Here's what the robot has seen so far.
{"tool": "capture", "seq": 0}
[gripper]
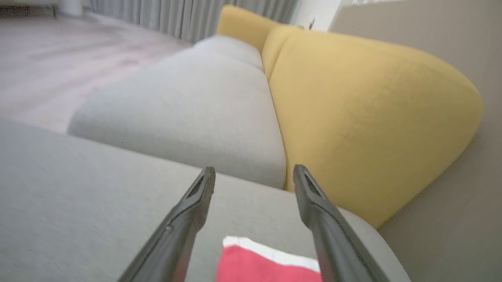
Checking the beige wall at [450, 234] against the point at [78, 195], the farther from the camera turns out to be the beige wall at [450, 234].
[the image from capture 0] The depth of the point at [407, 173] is 42.8 centimetres.
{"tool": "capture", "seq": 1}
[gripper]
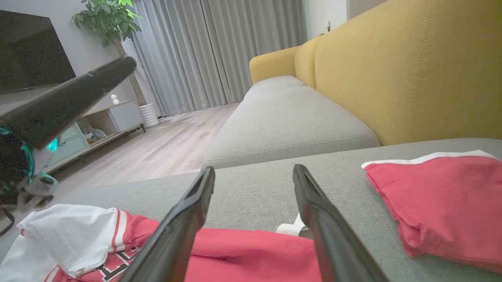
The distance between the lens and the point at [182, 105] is 379.5 centimetres.
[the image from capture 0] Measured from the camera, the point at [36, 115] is 82.3 centimetres away.
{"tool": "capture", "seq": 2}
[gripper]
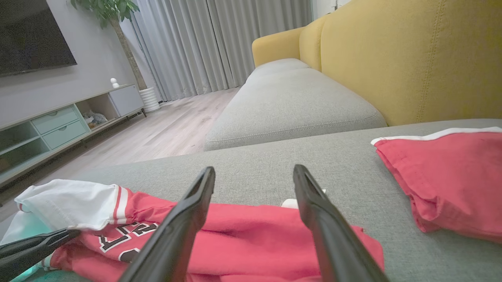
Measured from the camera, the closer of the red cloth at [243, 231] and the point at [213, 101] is the red cloth at [243, 231].
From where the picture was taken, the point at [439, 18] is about 36.4 centimetres away.
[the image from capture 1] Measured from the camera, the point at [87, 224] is 26.5 centimetres away.
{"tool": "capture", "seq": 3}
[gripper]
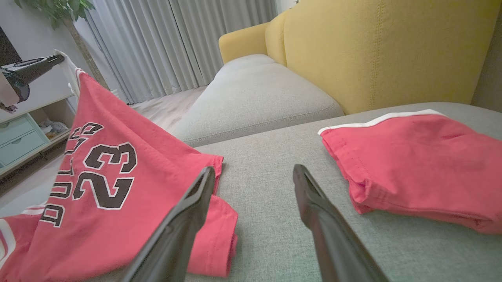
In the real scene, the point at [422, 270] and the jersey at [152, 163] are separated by 29.1 centimetres, point to point.
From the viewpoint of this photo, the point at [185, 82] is 348.1 centimetres away.
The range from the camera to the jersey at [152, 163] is 25.5 centimetres.
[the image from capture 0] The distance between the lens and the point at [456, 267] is 38.6 centimetres.
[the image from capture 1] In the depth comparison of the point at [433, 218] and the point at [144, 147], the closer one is the point at [433, 218].
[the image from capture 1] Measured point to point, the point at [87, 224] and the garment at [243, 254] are 23.7 centimetres apart.
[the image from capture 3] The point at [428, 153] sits 18.0 centimetres from the camera.
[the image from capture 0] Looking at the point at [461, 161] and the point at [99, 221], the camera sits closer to the point at [99, 221].
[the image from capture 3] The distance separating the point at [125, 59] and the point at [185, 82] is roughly 103.3 centimetres.
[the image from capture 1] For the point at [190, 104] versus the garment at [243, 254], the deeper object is the point at [190, 104].
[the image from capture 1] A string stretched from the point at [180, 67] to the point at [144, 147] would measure 201.6 centimetres.
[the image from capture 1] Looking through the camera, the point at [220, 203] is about 30.6 centimetres away.
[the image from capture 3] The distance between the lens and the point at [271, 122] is 55.2 centimetres.
